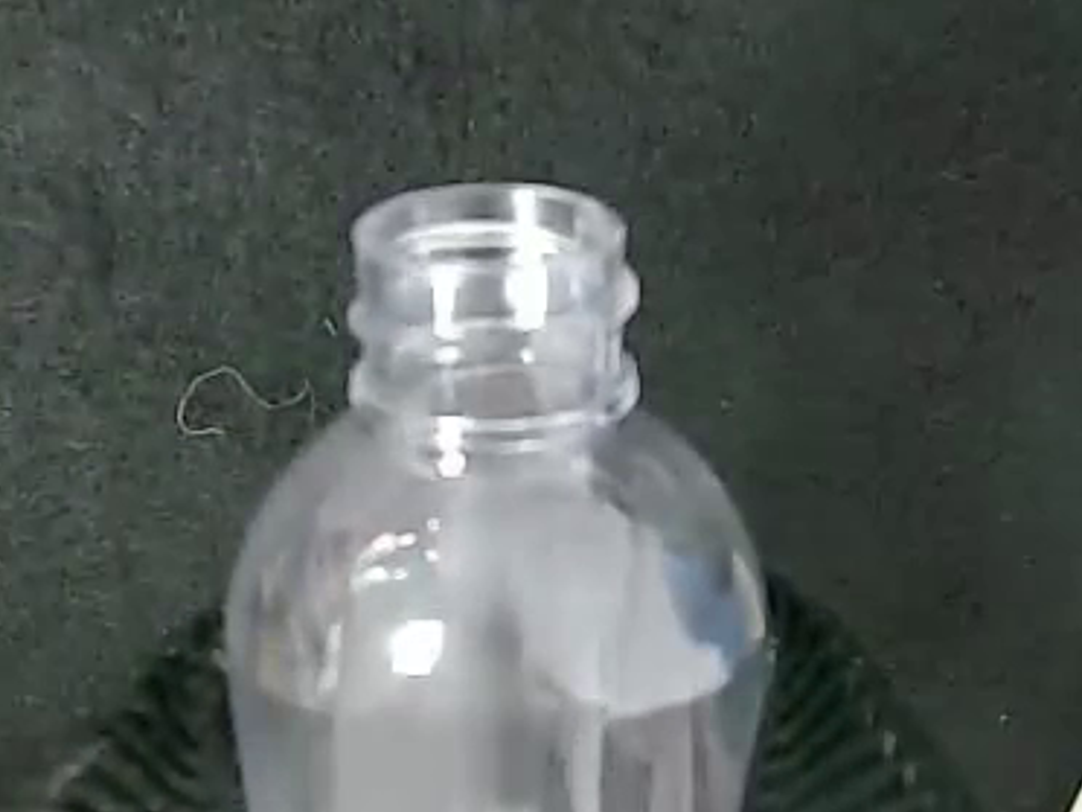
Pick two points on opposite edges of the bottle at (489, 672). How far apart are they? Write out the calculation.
Real size ≈ 4.6 cm
Edge pixels: (231, 672), (766, 672)
Apparent size = 766 − 231 = 535 px
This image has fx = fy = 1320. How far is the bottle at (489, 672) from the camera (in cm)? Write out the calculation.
Distance from the camera = focal length × real size / apparent size = 1320 × 4.6 / 535 = 11.3 cm
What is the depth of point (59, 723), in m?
0.198
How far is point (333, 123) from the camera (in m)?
0.161
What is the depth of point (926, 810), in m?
0.097
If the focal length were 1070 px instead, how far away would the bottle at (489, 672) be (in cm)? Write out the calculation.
Distance from the camera = focal length × real size / apparent size = 1070 × 4.6 / 535 = 9.2 cm
